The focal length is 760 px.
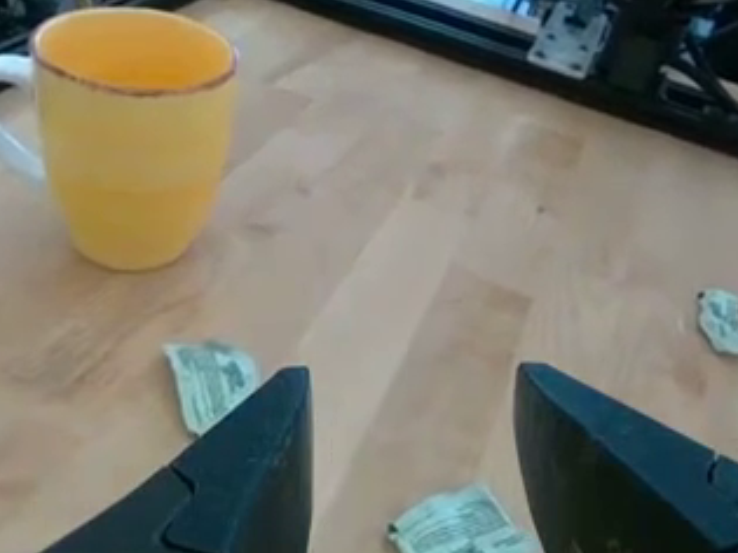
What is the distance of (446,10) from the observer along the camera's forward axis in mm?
700

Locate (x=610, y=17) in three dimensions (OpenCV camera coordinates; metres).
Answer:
(0.202, -0.218, 0.638)

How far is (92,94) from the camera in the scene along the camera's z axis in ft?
0.949

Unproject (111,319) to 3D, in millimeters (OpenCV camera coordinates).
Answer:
(-116, 19, 336)

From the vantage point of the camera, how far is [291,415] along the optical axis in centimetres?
8.8

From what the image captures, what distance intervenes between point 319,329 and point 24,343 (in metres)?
0.130

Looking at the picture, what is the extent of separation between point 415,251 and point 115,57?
0.611 ft

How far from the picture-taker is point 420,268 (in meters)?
0.413

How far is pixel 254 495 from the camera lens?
6.8 cm

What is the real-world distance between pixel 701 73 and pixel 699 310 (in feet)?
0.932

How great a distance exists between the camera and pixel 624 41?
2.026ft

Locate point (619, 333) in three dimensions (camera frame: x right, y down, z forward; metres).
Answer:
(0.131, 0.030, 0.406)

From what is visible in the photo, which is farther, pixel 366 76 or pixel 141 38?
pixel 366 76

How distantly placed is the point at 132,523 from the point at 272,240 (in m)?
0.346

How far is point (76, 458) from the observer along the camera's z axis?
0.911 ft

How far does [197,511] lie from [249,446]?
1.5 centimetres

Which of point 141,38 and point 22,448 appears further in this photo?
point 141,38

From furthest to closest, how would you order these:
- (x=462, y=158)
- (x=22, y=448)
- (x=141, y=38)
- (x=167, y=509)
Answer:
1. (x=462, y=158)
2. (x=141, y=38)
3. (x=22, y=448)
4. (x=167, y=509)

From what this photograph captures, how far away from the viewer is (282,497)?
79 mm

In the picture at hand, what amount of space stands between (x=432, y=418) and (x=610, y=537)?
0.255 metres

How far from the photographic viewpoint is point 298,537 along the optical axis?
3.57 inches

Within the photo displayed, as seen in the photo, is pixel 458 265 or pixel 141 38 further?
pixel 458 265

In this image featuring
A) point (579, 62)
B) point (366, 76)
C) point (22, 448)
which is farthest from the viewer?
point (579, 62)
